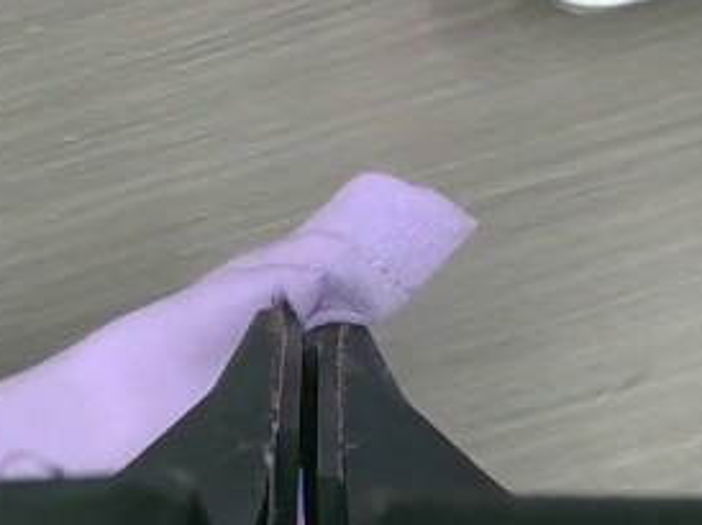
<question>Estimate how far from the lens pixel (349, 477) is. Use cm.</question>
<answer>8.6 centimeters</answer>
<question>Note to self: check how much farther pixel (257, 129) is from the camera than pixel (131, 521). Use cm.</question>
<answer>44.7 centimeters</answer>
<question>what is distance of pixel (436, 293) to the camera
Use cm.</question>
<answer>46.4 centimeters</answer>
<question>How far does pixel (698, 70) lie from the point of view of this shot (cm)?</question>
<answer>47.5 centimeters</answer>
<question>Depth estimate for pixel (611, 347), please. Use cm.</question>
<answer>45.3 centimeters</answer>
